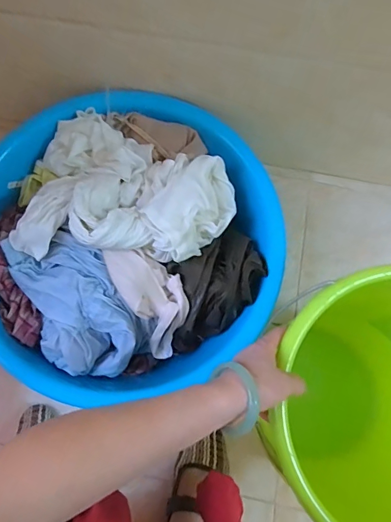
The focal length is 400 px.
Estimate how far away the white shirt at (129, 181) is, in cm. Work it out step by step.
Opposite edges: (25, 212), (237, 210)
True span ~ 31.0 cm
Apparent span = sqrt((237 - 25)**2 + (212 - 210)**2) = 212 px
Depth = focal length * true span / apparent span = 400 * 31.0 / 212 = 58.5 cm
